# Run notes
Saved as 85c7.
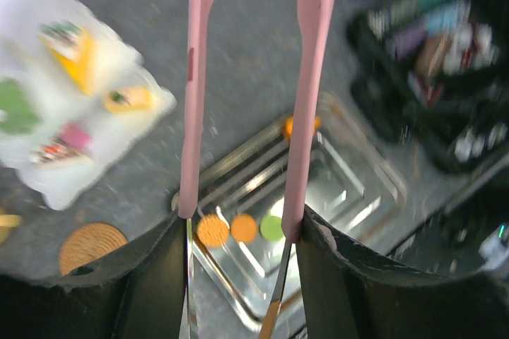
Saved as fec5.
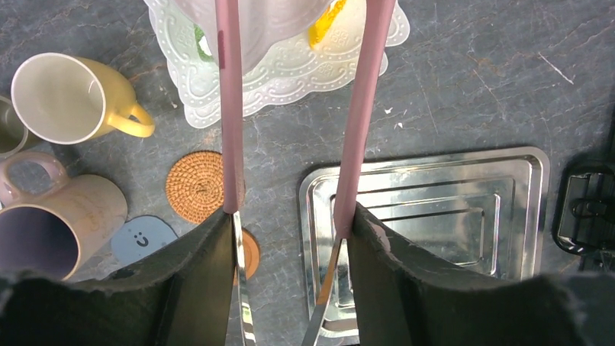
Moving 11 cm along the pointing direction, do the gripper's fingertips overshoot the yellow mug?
no
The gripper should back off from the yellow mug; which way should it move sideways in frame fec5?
right
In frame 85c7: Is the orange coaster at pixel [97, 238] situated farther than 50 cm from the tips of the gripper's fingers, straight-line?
no
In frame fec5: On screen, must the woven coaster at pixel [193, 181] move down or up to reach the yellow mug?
up
